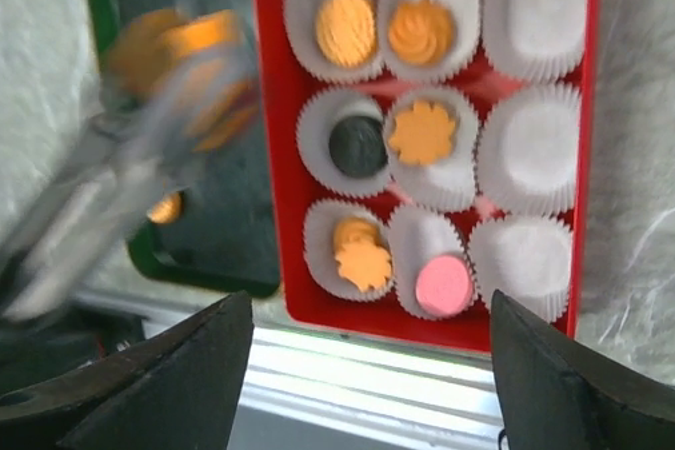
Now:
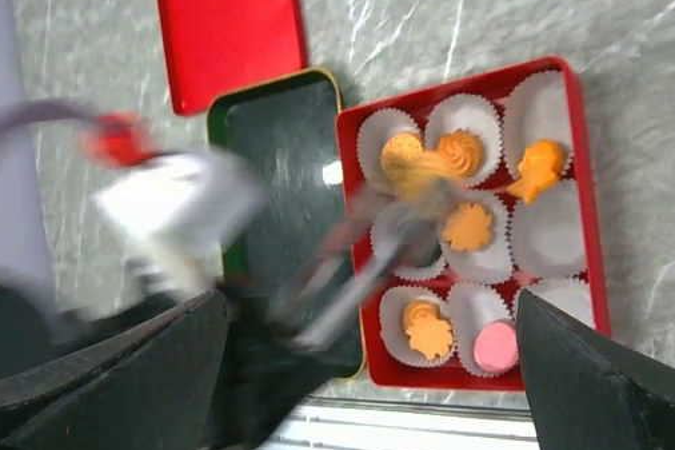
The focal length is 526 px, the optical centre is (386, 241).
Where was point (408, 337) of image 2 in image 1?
[338, 263]
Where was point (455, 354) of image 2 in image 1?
[393, 290]
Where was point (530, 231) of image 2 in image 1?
[503, 150]
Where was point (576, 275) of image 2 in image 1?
[554, 215]
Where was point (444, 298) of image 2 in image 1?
[385, 221]
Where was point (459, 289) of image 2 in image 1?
[405, 212]
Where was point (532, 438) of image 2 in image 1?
[472, 384]
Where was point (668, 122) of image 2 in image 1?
out of view
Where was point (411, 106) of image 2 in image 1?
out of view
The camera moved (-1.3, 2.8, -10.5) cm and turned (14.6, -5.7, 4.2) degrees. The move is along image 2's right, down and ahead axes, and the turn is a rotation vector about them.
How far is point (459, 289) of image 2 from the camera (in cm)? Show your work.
Same point in image 1: (405, 212)
Lens distortion: small
Without the rotation = (405, 212) rotated by (-14.6, 5.7, -4.2) degrees = (462, 344)
Disparity in y = 344 - 289 = 55 px
Pixels from centre = 344 - 241 = 103 px
Depth = (focal length * move down - pixels from centre * move ahead) / disparity = (526 * 2.8 - 103 * (-10.5)) / 55 = (1472.8 - (-1081.5)) / 55 = 2554.3 / 55 = 46.4 cm
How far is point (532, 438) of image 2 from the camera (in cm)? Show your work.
Same point in image 1: (472, 384)
Lens distortion: small
Without the rotation = (472, 384) rotated by (-14.6, 5.7, -4.2) degrees = (557, 538)
Disparity in y = 538 - 438 = 100 px
Pixels from centre = 538 - 241 = 297 px
Depth = (focal length * move down - pixels from centre * move ahead) / disparity = (526 * 2.8 - 297 * (-10.5)) / 100 = (1472.8 - (-3118.5)) / 100 = 4591.3 / 100 = 45.9 cm
